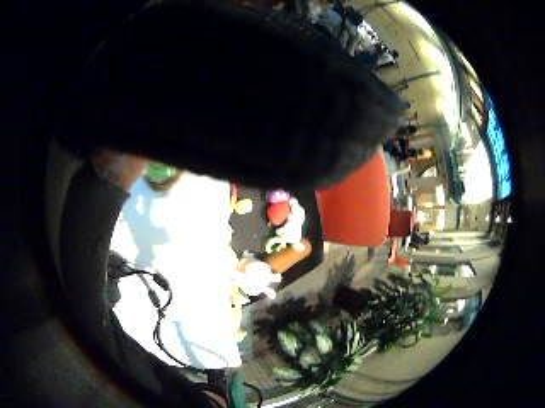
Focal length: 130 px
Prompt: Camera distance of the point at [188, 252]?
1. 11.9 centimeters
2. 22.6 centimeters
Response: 1

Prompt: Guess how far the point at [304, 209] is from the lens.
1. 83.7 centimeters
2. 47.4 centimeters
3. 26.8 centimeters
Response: 2

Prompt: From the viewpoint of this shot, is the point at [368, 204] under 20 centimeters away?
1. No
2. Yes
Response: 1

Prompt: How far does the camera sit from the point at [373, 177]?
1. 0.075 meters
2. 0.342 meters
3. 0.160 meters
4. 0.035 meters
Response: 2

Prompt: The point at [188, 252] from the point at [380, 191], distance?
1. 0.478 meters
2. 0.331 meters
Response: 1

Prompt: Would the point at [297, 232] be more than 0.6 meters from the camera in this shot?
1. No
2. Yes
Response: 1

